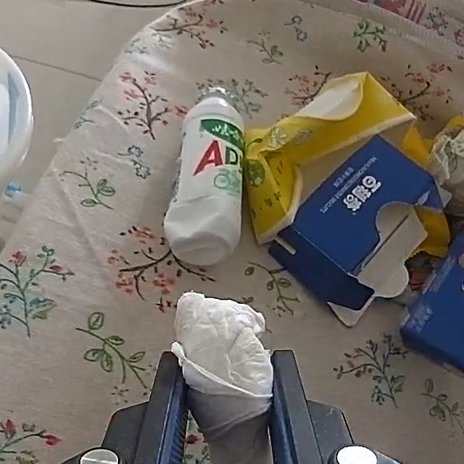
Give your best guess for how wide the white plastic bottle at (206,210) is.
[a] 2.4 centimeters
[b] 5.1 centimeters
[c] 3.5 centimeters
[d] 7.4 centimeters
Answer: [c]
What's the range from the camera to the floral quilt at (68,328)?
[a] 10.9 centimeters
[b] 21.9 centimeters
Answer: [b]
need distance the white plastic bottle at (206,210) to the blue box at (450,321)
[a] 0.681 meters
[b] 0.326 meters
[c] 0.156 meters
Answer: [c]
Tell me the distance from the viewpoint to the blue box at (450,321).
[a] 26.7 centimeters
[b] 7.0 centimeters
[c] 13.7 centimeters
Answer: [a]
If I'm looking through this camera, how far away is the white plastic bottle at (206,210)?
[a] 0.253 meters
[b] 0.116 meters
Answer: [a]
